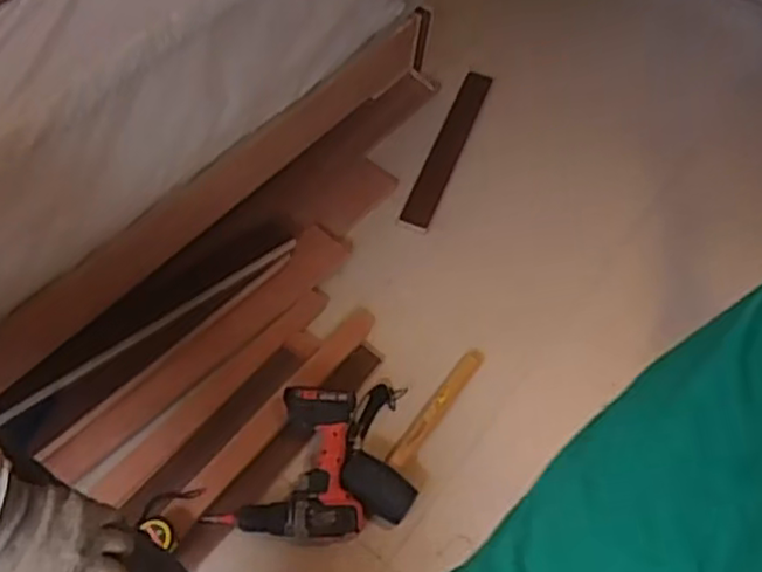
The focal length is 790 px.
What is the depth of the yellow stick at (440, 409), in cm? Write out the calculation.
Edges: (477, 349), (394, 467)
Actual span ≈ 24.6 cm
Apparent span = √((477 − 394)² + (467 − 349)²) = 144 px
Depth = focal length × actual span / apparent span = 790 × 24.6 / 144 = 135.0 cm
